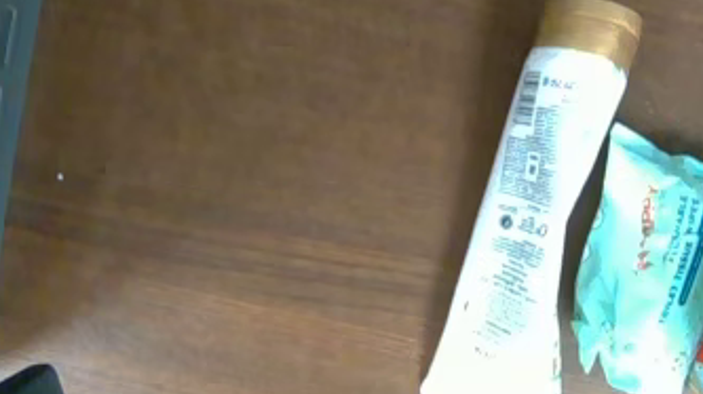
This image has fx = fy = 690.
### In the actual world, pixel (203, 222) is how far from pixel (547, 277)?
~17.7 centimetres

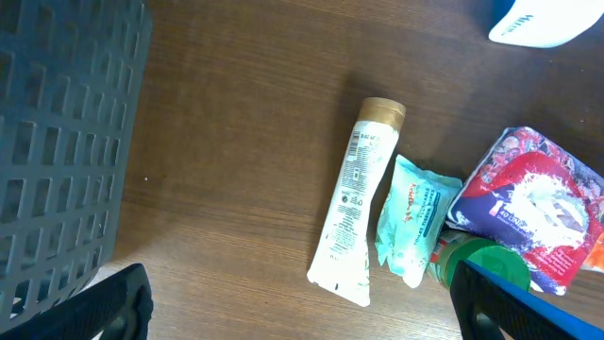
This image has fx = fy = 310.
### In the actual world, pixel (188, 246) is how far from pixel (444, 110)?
~34.2 centimetres

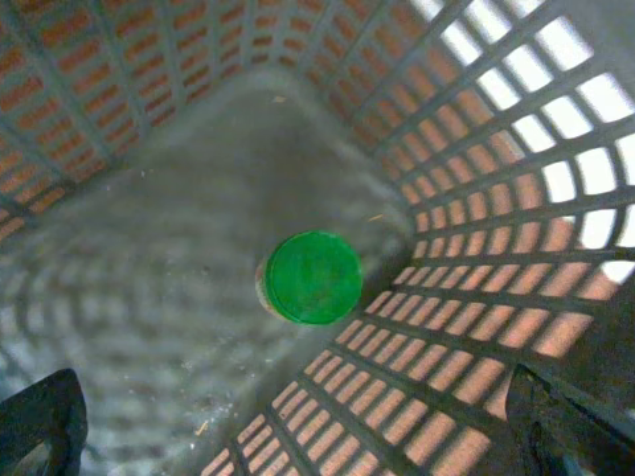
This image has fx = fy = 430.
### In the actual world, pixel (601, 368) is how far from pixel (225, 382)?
~26.8 centimetres

